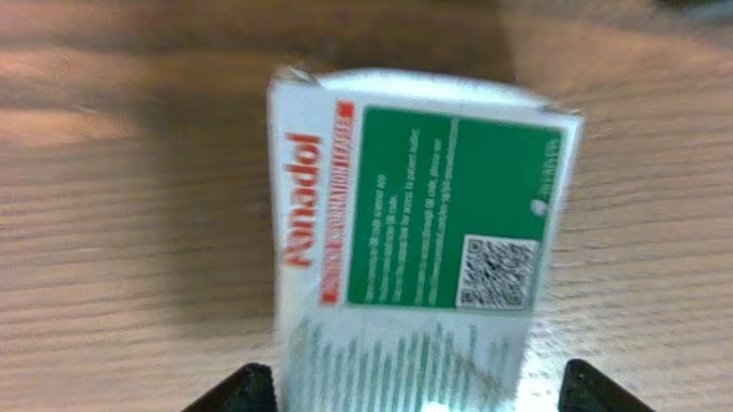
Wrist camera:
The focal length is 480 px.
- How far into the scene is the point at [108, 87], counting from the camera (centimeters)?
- 11.1 cm.
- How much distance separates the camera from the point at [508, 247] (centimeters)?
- 8.0 cm.
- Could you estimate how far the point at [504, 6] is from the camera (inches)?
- 4.1 in.
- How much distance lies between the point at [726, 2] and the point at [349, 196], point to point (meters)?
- 0.081 m.
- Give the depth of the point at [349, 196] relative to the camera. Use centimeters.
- 7.8 cm.
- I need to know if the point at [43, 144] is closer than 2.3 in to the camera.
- Nope.
